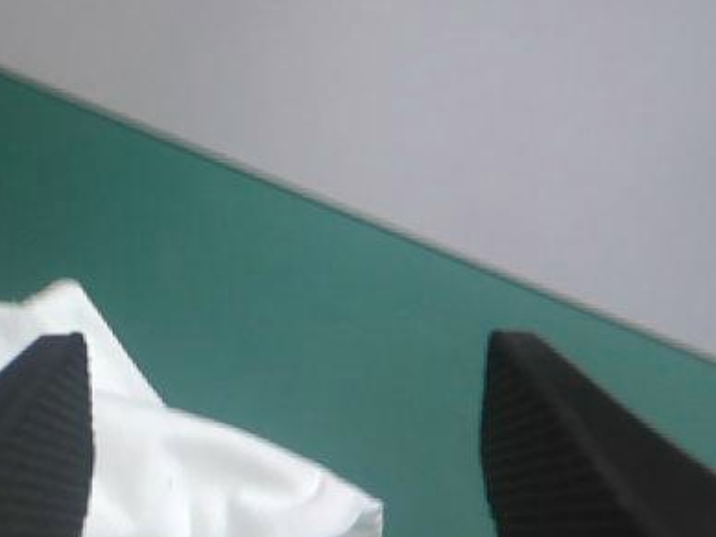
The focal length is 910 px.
Find the distance between the surface at <107, 246> and the camera. No need to be exact. Tell me briefly.
Answer:
About 432 mm from the camera.
depth from camera for the surface at <654, 154>
No need to be exact. Answer in a sentence.
Answer:
It's roughly 545 mm from the lens.
Depth of the surface at <54, 190> from the viewer? No need to be exact. Answer in a sentence.
Answer:
I'd say 439 mm.
The surface at <436, 301> is how far from the camera? No need to be exact. Answer in a sentence.
Answer:
I'd say 461 mm.
distance camera the surface at <713, 192>
No need to be exact. Tell me briefly.
Answer:
Close to 539 mm.
